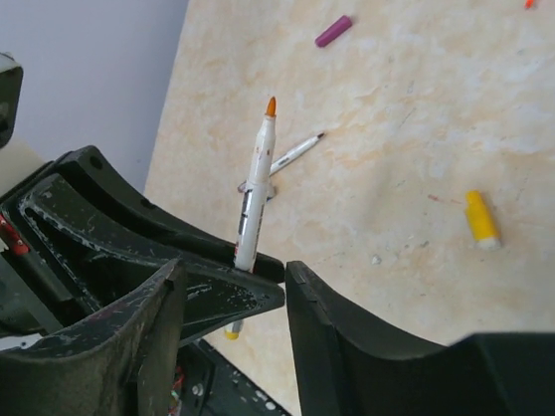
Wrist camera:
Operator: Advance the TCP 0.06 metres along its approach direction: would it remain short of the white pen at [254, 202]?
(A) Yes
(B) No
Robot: B
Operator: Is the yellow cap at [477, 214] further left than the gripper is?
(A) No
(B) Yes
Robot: A
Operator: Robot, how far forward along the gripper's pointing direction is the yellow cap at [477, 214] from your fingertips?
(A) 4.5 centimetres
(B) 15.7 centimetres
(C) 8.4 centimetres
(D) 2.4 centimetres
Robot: C
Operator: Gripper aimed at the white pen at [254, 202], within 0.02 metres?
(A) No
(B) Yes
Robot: B
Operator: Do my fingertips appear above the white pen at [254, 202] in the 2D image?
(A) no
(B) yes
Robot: A
